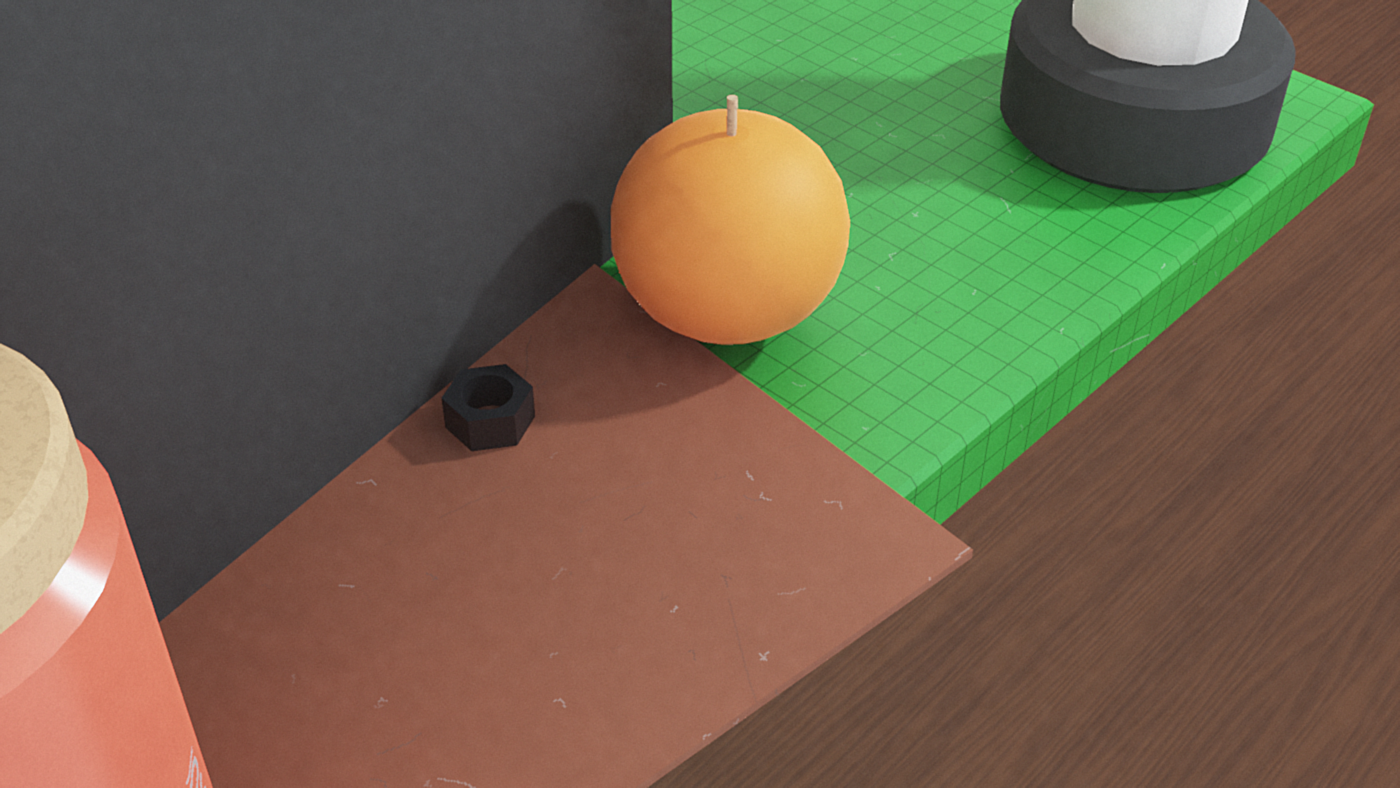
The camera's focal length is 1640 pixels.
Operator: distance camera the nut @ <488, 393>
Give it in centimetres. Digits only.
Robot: 40.6
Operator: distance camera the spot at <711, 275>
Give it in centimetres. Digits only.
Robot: 39.1
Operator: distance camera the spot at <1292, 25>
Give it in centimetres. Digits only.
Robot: 222.2
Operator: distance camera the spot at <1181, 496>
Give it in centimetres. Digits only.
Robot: 155.1
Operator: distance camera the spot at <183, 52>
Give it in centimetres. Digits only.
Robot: 29.9
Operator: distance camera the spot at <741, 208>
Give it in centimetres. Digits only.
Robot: 38.8
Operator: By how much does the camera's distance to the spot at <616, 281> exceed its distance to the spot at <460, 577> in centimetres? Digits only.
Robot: 8.0
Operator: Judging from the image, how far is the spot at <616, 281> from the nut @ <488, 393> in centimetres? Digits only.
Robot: 5.9
